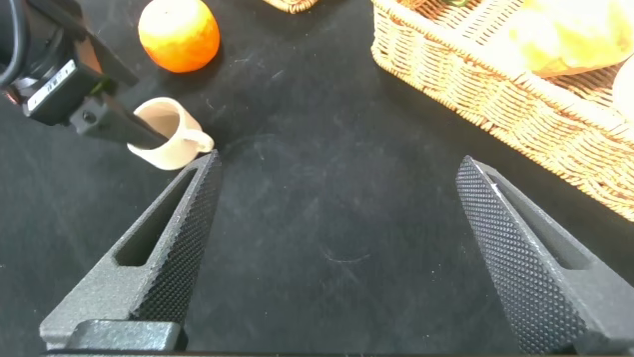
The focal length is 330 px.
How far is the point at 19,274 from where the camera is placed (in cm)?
28.8

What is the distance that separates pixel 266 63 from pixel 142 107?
121 mm

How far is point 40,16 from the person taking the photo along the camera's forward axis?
0.199 m

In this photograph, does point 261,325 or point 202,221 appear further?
point 261,325

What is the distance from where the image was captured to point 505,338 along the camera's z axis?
0.204m

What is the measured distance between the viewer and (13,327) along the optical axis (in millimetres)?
271

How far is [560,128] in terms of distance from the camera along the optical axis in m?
0.199

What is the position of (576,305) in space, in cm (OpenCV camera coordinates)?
(5.3, 2.6, 6.6)

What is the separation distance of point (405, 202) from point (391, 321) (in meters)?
0.085

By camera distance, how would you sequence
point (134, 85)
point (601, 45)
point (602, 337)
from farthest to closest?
point (134, 85) > point (601, 45) > point (602, 337)

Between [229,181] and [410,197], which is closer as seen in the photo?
[410,197]

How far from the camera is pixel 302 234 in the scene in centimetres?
25.2

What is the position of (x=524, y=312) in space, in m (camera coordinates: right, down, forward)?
(0.052, 0.034, 0.081)

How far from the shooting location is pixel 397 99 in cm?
27.8

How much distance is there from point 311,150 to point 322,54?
10.1cm

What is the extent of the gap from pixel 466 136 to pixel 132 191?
11.59 inches

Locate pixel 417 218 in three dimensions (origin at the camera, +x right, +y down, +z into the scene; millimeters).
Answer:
(75, 30, 240)

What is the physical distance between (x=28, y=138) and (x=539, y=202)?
1.598 feet

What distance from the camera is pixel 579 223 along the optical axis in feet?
0.717

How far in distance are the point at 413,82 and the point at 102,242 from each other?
1.000 feet

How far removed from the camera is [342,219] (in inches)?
9.87

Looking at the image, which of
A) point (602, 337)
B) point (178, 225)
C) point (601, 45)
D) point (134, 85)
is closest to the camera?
point (602, 337)

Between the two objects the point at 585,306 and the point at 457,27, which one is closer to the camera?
the point at 585,306
